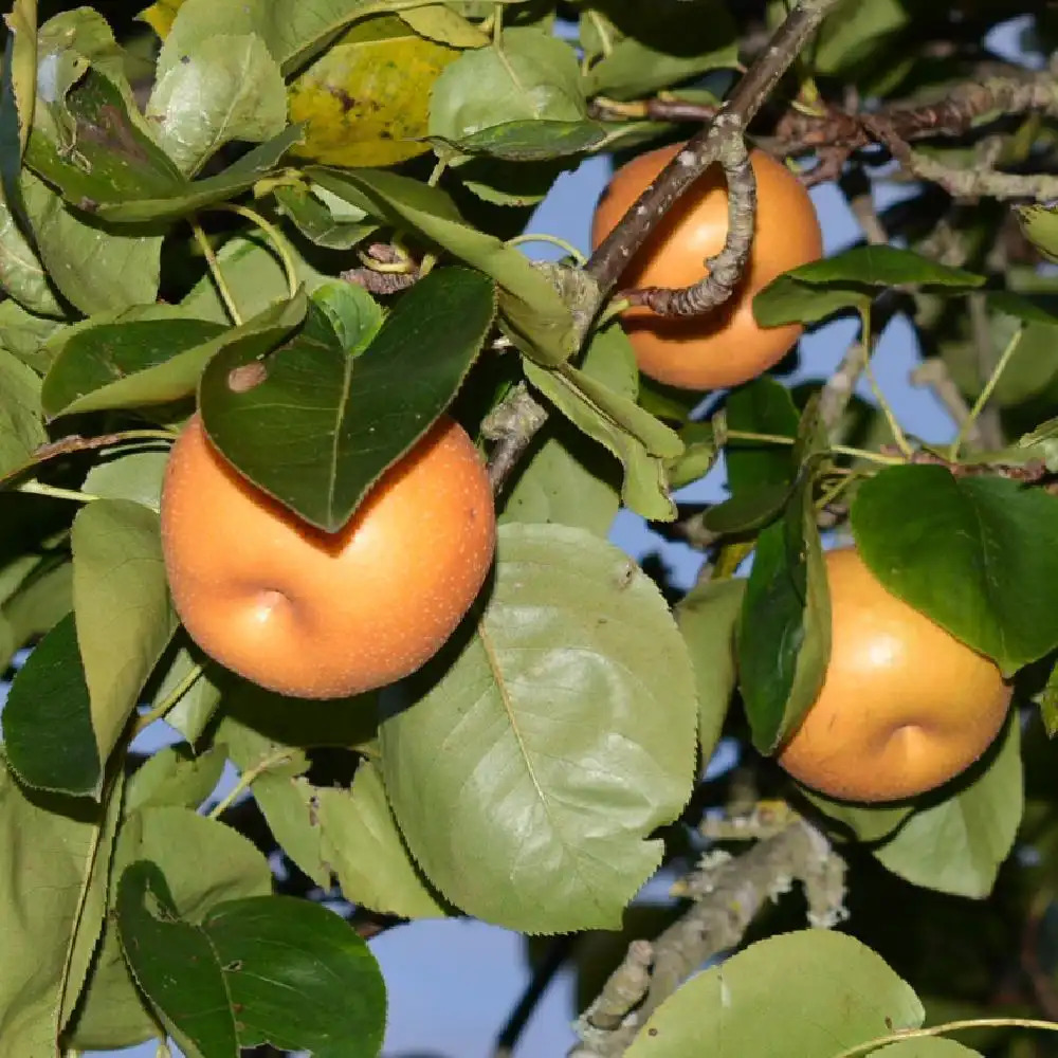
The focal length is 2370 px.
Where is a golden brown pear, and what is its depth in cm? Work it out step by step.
Pixel: (321, 575)
Endpoints: (168, 578), (492, 552)
Size in pixels = √((492 - 168)² + (578 - 552)²) = 325 px
Real size ≈ 7.1 cm
Distance = focal length × real size / size in pixels = 2370 × 7.1 / 325 = 51.8 cm
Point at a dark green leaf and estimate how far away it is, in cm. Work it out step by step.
Pixel: (348, 397)
Endpoints: (238, 467), (494, 299)
Size in pixels = √((494 - 238)² + (467 - 299)²) = 306 px
Real size ≈ 6.2 cm
Distance = focal length × real size / size in pixels = 2370 × 6.2 / 306 = 48.0 cm
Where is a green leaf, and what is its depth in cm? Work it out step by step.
Pixel: (546, 737)
Endpoints: (505, 925), (594, 537)
Size in pixels = √((594 - 505)² + (925 - 537)²) = 398 px
Real size ≈ 9.8 cm
Distance = focal length × real size / size in pixels = 2370 × 9.8 / 398 = 58.4 cm
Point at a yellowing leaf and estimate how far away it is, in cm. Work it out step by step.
Pixel: (368, 96)
Endpoints: (303, 156), (425, 39)
Size in pixels = √((425 - 303)² + (156 - 39)²) = 169 px
Real size ≈ 4.4 cm
Distance = focal length × real size / size in pixels = 2370 × 4.4 / 169 = 61.7 cm
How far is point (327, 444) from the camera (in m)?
0.47
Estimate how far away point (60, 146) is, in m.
0.54
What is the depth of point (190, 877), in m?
0.61
